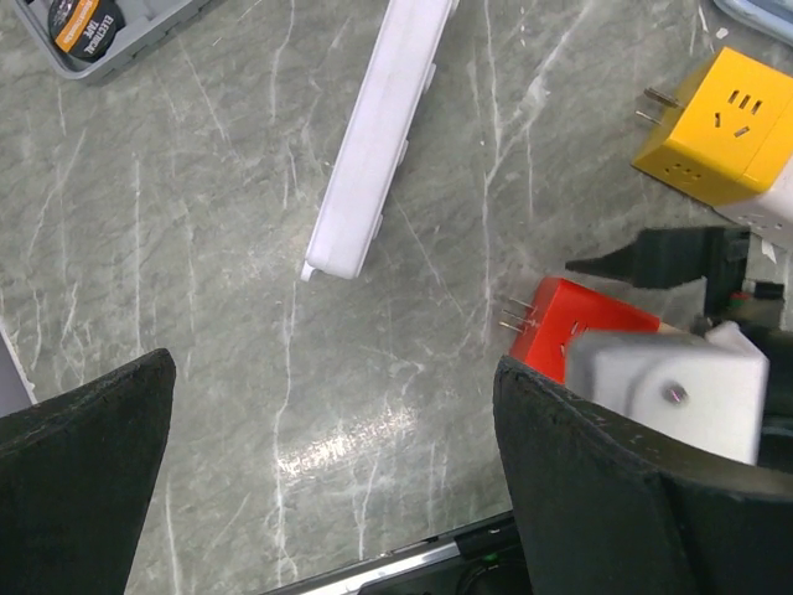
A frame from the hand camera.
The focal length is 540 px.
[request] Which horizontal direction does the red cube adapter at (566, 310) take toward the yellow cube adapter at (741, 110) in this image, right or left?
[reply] Right.
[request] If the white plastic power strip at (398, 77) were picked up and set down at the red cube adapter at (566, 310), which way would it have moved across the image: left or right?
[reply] Right.
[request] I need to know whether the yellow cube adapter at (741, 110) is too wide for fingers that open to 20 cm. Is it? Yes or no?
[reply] No.
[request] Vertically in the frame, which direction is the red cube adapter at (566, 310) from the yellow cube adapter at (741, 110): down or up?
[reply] Down.
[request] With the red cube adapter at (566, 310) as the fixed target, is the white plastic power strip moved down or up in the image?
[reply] Down.
